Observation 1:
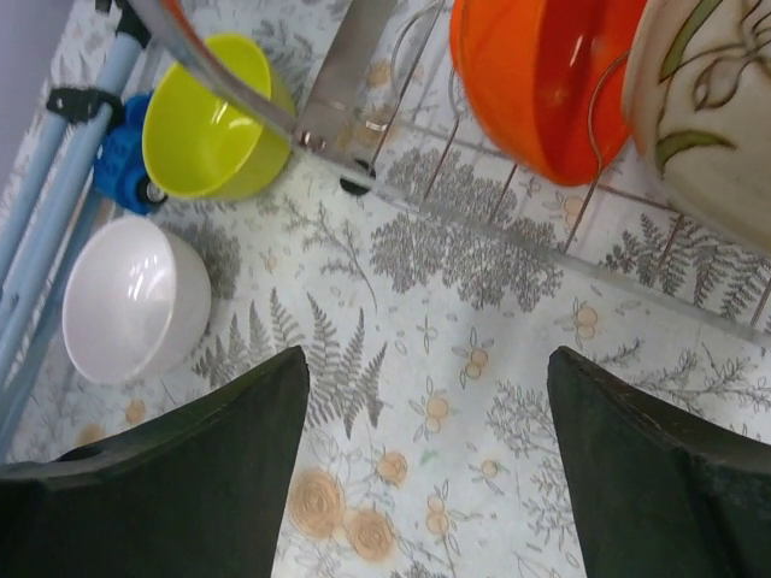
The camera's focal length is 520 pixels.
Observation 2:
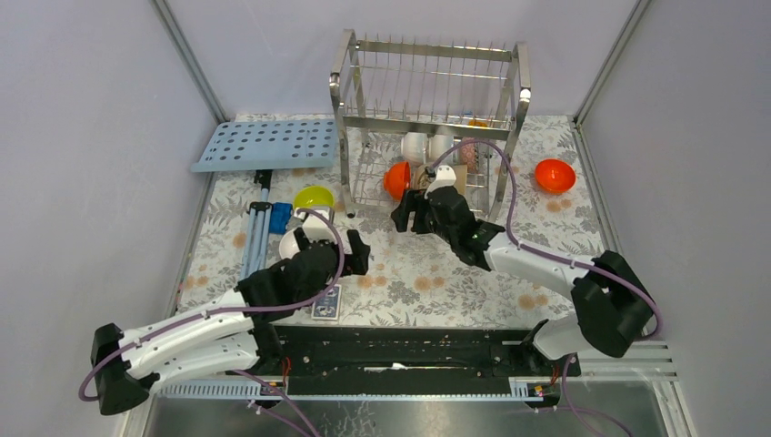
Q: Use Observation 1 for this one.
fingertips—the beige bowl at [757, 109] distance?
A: 10.8 centimetres
